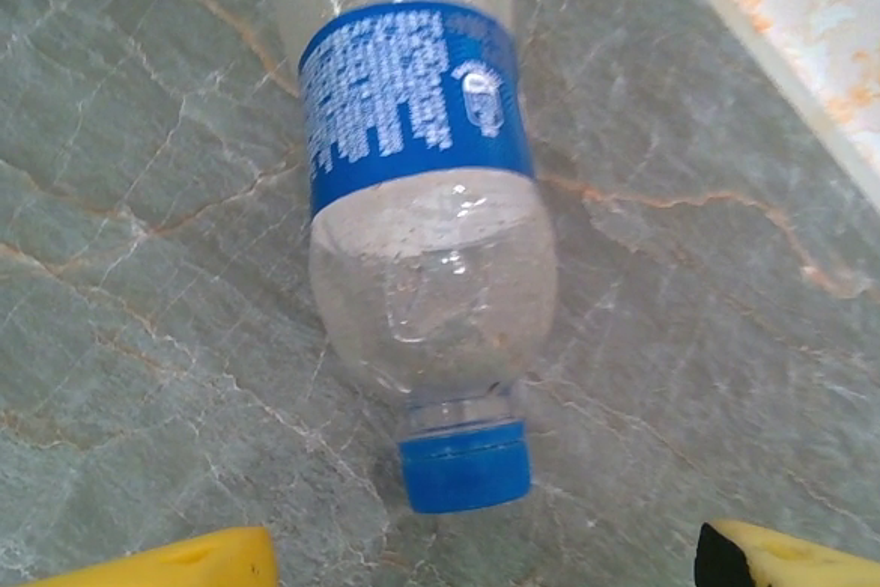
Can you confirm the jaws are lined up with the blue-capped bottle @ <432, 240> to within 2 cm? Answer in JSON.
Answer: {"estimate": false}
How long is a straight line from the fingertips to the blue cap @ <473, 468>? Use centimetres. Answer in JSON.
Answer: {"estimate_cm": 3.5}
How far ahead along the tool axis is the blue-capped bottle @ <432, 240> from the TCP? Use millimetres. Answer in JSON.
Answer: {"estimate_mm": 51}
